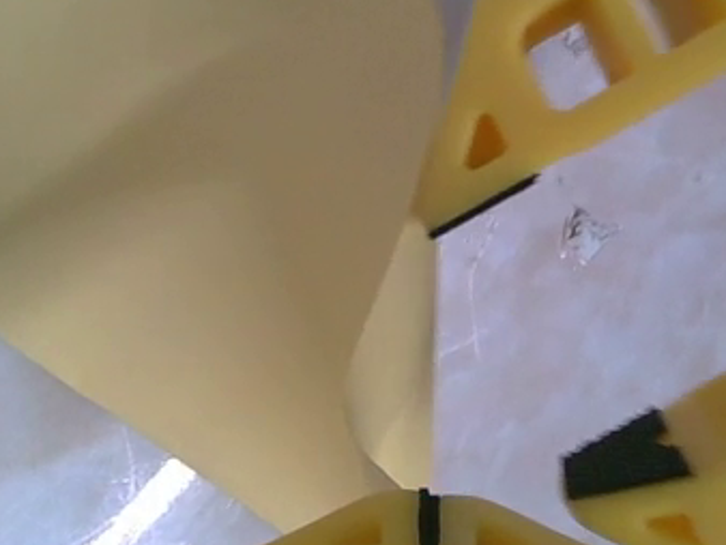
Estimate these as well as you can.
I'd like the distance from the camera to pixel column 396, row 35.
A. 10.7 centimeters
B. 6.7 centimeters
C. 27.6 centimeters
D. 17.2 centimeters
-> D
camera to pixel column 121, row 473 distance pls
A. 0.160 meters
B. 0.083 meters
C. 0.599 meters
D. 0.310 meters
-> A
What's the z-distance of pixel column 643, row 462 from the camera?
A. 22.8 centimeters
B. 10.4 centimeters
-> B
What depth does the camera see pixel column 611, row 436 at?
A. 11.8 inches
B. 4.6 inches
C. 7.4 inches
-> B
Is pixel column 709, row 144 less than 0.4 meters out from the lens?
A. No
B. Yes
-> B
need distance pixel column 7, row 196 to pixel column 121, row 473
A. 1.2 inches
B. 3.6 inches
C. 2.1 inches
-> C
